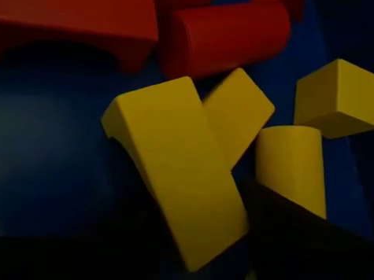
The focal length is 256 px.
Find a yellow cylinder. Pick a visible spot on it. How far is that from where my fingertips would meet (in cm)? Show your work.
Where the fingertips would meet: pixel (199, 183), depth ≈ 10.9 cm
Yellow cylinder: pixel (290, 166), depth ≈ 11.1 cm
Forward = object depth - fingertip depth = 11.1 - 10.9 = 0.2 cm
Right of the fingertips ≈ 4.0 cm
Down from the fingertips ≈ -0.6 cm
Total distance = sqrt(forward^2 + right^2 + down^2) = sqrt(0.2^2 + 4.0^2 + (-0.6)^2) = 4.0 cm
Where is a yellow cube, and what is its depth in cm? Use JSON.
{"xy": [337, 96], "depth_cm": 13.0}
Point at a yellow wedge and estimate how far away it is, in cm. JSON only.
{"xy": [172, 161], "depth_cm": 8.5}
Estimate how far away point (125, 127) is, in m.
0.082
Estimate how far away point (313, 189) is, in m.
0.110
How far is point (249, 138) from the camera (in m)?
0.118
